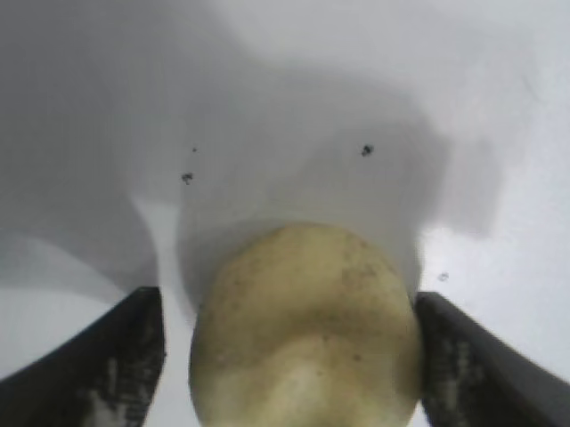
What's the distance to the spot at [217, 348] from the camera position in centimeters? Answer: Estimated at 10.2cm.
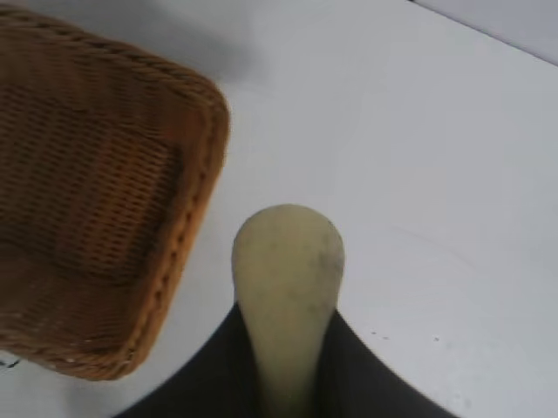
What's the distance to the spot at [452, 195] from the camera position in centimeters? Answer: Estimated at 33.7cm.
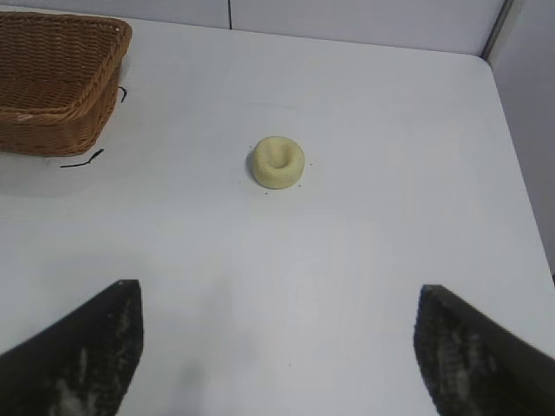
What's the distance to the spot at [257, 289] from the camera position in centimeters? Answer: Estimated at 39.4cm.
